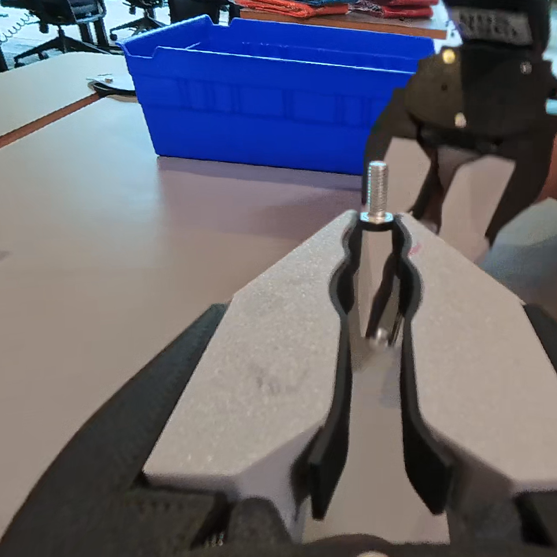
[request] Camera-wise, pixel (477, 303) or pixel (491, 172), which is closer?
[reply] pixel (477, 303)
[request] What is the depth value of pixel (218, 40)?
[reply] 23.1 inches
[request] I want to know how far pixel (100, 29) is from the camera.
[reply] 169.4 inches
[request] Has pixel (490, 29) got more than 20 inches of space between it and the camera? True or false?
[reply] false
[request] What's the z-distance of pixel (28, 22) from the camera?
[reply] 169.8 inches
[request] Work out how far pixel (3, 279) is from the camera's viewpoint.
[reply] 12.8 inches
[request] Give the 3D distance separating pixel (218, 40) and pixel (100, 29).
[reply] 171.8 inches
[request] What's the distance between pixel (477, 303) and pixel (491, 172)?
[reply] 5.4 inches
